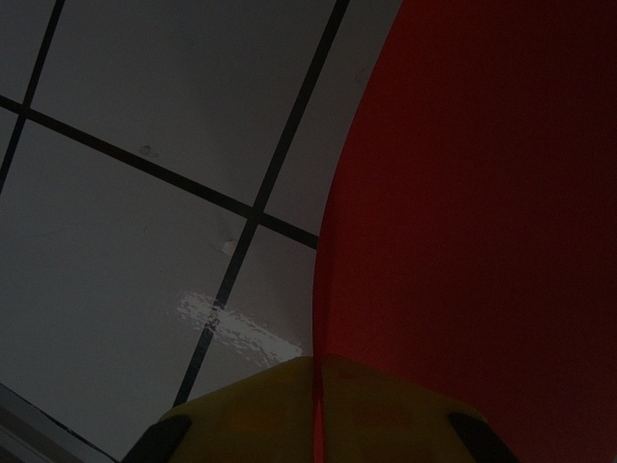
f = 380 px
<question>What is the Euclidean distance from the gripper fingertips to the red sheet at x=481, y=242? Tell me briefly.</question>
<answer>Distance from the claw tips to the red sheet at x=481, y=242 is estimated at 2.2 inches.</answer>
